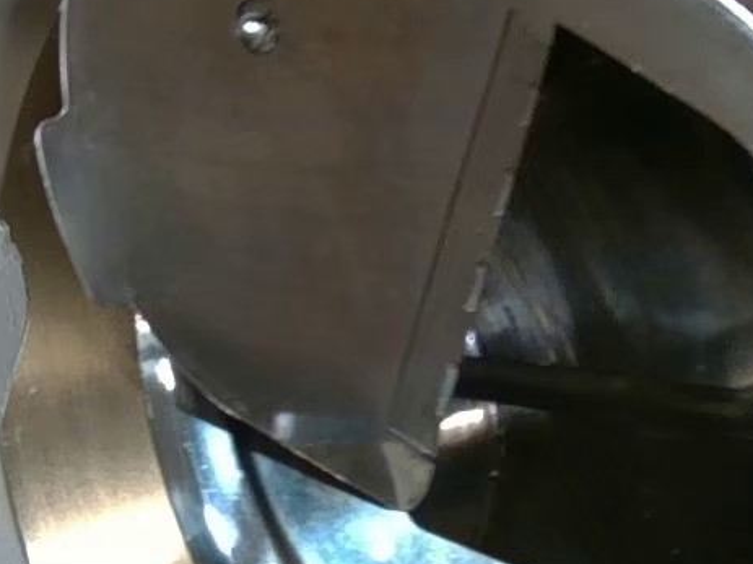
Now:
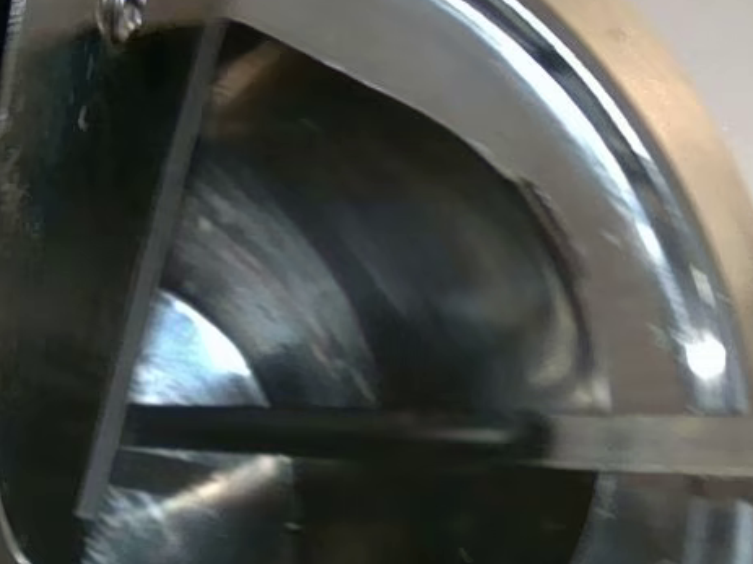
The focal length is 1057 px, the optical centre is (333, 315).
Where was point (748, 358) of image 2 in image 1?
out of view
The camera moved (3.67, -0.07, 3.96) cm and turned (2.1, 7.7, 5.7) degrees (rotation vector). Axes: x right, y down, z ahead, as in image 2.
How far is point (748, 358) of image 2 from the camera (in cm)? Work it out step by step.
In image 1: out of view, so can't triangulate
Estimated depth ≈ 29.0 cm
